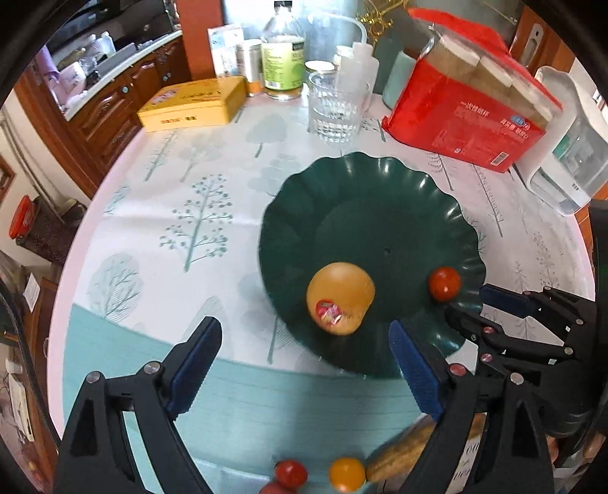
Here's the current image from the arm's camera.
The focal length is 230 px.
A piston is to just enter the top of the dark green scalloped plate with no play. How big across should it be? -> 223 mm
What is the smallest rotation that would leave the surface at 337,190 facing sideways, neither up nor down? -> 69 deg
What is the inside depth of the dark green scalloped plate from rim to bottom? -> 19 mm
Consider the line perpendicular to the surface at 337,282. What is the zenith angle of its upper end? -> 12 deg
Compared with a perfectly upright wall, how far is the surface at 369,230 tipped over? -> 89 deg
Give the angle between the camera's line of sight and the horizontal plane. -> 64 deg
